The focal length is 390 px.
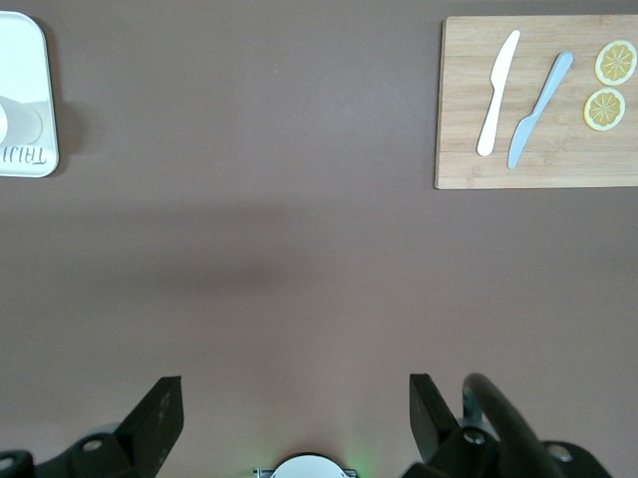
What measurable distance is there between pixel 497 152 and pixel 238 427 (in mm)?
629

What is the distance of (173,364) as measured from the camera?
651 millimetres

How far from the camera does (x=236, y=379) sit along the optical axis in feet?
2.165

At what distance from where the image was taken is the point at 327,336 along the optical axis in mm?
645

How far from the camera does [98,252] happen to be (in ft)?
1.981

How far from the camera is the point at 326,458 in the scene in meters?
0.697

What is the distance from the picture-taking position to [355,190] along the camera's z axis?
23.28 inches

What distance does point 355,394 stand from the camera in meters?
0.672

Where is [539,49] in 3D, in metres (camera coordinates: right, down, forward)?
(0.311, -0.273, 0.544)

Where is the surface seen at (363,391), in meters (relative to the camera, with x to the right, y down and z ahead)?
(0.073, 0.264, 0.671)

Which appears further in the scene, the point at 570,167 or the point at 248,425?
the point at 248,425

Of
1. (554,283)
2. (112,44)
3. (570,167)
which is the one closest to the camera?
(112,44)

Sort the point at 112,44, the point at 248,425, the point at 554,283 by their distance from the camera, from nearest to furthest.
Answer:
the point at 112,44, the point at 554,283, the point at 248,425

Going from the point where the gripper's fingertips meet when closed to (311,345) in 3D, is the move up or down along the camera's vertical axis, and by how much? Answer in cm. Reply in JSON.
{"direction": "down", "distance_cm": 11.6}

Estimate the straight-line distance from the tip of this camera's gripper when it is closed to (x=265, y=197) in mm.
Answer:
451

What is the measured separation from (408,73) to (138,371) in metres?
0.647

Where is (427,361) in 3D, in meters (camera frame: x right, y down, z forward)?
(0.182, 0.209, 0.661)

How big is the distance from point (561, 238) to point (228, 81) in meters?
0.571

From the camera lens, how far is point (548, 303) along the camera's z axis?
2.103 ft

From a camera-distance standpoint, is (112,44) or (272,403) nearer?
(112,44)

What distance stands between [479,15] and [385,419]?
66.5 cm

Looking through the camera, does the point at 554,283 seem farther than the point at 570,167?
Yes

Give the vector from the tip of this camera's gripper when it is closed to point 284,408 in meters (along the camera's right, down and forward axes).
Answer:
(-0.054, 0.236, 0.512)

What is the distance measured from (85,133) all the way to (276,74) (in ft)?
0.968

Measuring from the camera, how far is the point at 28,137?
557 millimetres

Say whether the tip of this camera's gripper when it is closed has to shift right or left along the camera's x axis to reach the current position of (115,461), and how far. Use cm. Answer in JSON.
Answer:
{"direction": "left", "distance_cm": 4.0}

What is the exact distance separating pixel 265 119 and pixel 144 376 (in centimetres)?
47.6
